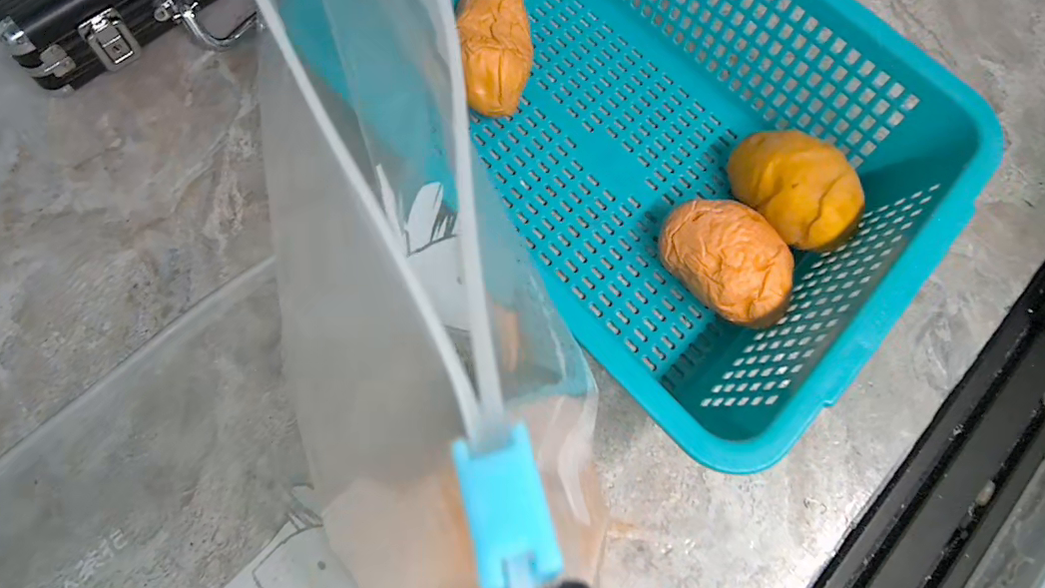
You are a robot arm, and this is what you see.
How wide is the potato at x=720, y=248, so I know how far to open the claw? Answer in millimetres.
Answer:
59 mm
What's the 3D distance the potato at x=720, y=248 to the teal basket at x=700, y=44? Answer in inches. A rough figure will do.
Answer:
6 in
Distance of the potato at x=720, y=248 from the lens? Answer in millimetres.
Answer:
399 mm
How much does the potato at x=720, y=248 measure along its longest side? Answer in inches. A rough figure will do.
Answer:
3 in
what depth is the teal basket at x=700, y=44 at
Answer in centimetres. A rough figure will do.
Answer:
49 cm
